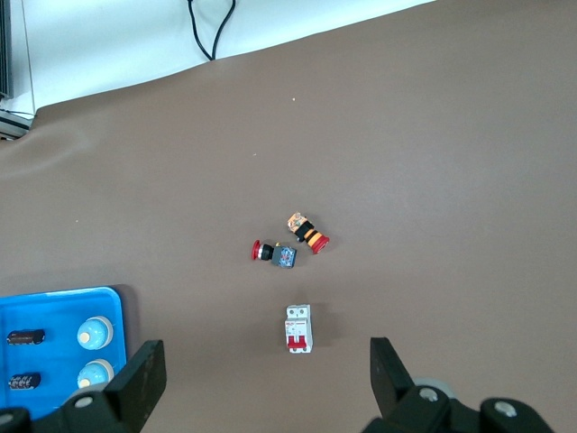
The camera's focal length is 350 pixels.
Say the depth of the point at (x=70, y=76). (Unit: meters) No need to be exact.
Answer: It's 0.75 m away.
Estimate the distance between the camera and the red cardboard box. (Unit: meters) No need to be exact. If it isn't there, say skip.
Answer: skip
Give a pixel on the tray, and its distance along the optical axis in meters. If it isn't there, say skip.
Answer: (x=54, y=297), 0.70 m
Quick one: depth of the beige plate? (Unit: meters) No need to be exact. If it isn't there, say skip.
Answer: skip
